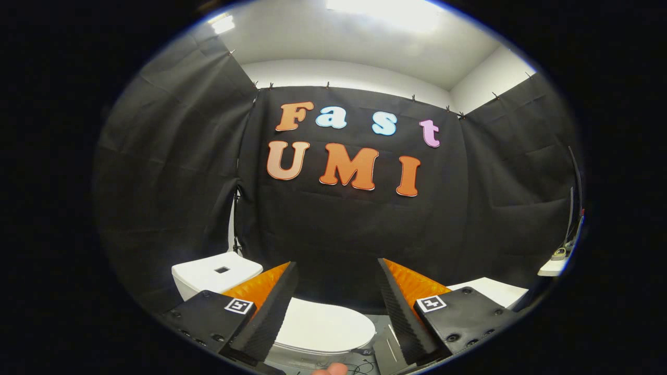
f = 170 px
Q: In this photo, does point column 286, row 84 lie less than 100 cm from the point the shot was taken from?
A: Nope.
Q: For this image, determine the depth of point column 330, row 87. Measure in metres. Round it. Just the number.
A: 1.26
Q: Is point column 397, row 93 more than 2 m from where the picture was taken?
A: Nope.
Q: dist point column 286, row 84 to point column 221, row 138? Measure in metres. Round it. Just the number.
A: 1.05
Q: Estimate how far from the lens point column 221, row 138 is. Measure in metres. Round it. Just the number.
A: 1.02
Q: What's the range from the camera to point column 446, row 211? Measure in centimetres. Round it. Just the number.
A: 111
